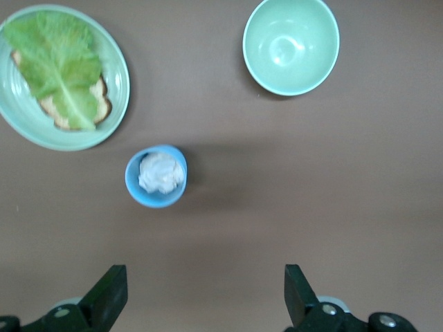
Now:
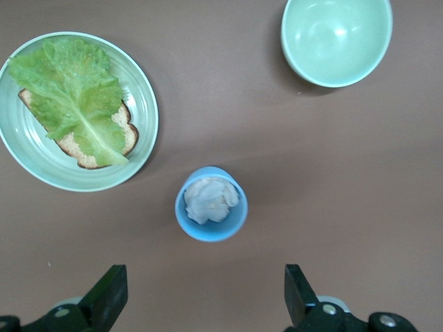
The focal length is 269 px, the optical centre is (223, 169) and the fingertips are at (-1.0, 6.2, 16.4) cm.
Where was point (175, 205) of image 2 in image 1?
[126, 170]
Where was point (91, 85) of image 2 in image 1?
[74, 57]
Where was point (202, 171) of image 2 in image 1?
[159, 148]
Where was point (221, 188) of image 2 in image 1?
[172, 165]
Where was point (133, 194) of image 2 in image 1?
[100, 159]
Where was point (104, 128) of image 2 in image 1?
[80, 96]
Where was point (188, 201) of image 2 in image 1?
[142, 171]
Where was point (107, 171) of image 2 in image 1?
[78, 135]
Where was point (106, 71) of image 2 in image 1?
[88, 48]
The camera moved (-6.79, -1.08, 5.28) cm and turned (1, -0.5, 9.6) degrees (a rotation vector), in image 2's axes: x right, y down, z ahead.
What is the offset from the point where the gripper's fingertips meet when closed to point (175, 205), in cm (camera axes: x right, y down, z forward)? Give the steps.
Same point in image 1: (126, 170)
Lens distortion: small
With the camera's turn undone = (126, 170) rotated by (-1, 0.5, -9.6) degrees = (130, 191)
Parallax in x = 130 - 175 = -45 px
Pixels from centre = 130 - 223 = -93 px
Depth = (focal length * move right - pixels from centre * move ahead) / parallax = (269 * (-6.79) - (-93) * 5.28) / (-45) = (-1826.51 - (-491.04)) / (-45) = -1335.47 / (-45) = 29.7 cm
Right of the camera = (x - centre x) * depth / focal length = (175 - 223) * 29.7 / 269 = -5.3 cm
Down from the camera = (y - centre y) * depth / focal length = (205 - 169) * 29.7 / 269 = 4.0 cm
Offset = (right, down, depth) - fingertips = (-5.3, 4.0, 29.7) - (-1.0, 6.2, 16.4) = (-4.3, -2.2, 13.3) cm
If I closed now, would that point be between the fingertips? no
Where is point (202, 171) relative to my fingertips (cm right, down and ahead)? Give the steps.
Same point in image 1: (159, 148)
Lens distortion: small
With the camera's turn undone = (159, 148) rotated by (-1, 0.5, -9.6) degrees = (159, 163)
Parallax in x = 159 - 202 = -43 px
Pixels from centre = 159 - 223 = -64 px
Depth = (focal length * move right - pixels from centre * move ahead) / parallax = (269 * (-6.79) - (-64) * 5.28) / (-43) = (-1826.51 - (-337.92)) / (-43) = -1488.59 / (-43) = 34.6 cm
Right of the camera = (x - centre x) * depth / focal length = (202 - 223) * 34.6 / 269 = -2.7 cm
Down from the camera = (y - centre y) * depth / focal length = (171 - 169) * 34.6 / 269 = 0.3 cm
Offset = (right, down, depth) - fingertips = (-2.7, 0.3, 34.6) - (-1.0, 6.2, 16.4) = (-1.7, -5.9, 18.2) cm
If I closed now, would that point be between the fingertips? no
